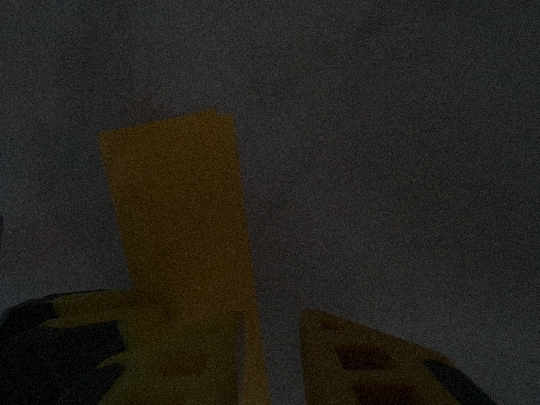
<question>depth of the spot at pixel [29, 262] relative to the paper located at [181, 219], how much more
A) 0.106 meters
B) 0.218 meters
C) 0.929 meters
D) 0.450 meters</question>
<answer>B) 0.218 meters</answer>
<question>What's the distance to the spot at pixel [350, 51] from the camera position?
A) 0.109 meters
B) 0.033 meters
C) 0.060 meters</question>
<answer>A) 0.109 meters</answer>
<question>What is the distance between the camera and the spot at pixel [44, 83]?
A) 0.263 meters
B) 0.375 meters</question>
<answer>A) 0.263 meters</answer>
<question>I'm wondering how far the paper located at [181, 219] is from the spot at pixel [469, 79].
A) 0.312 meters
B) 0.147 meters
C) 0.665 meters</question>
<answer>B) 0.147 meters</answer>
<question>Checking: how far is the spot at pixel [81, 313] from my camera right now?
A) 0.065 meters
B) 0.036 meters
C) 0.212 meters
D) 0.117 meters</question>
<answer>C) 0.212 meters</answer>
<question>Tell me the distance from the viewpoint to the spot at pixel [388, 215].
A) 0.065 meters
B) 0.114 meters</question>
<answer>B) 0.114 meters</answer>
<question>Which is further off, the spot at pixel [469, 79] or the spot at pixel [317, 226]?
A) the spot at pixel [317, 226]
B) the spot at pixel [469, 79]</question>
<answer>A) the spot at pixel [317, 226]</answer>
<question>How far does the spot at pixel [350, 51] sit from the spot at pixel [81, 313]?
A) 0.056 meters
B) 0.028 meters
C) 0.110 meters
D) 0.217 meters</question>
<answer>D) 0.217 meters</answer>
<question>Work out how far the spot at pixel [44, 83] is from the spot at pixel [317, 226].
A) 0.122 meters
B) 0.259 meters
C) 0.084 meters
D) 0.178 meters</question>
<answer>B) 0.259 meters</answer>
